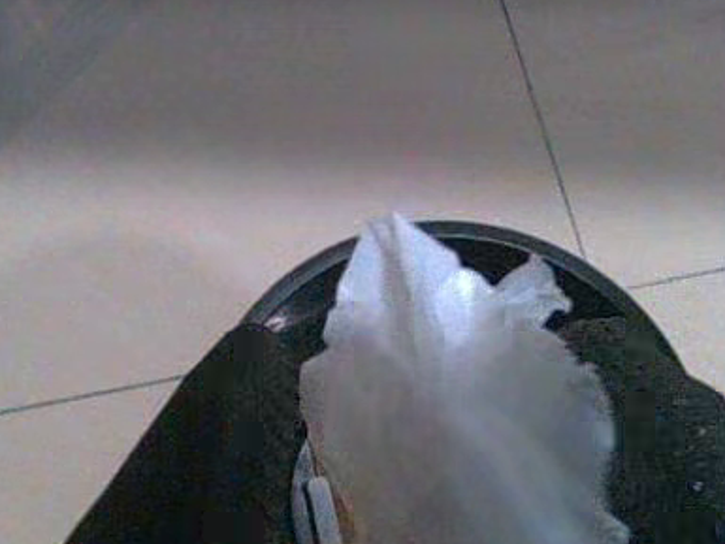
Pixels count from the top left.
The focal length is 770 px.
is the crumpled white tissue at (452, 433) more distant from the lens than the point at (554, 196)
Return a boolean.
false
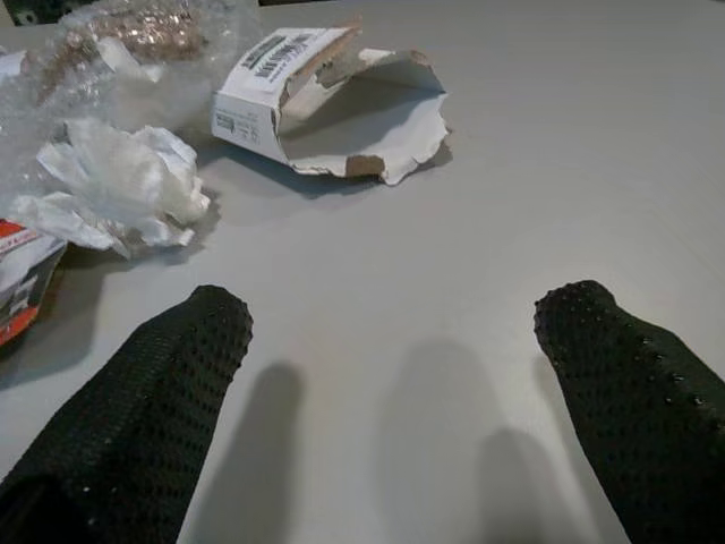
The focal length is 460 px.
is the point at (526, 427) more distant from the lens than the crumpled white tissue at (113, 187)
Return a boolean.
false
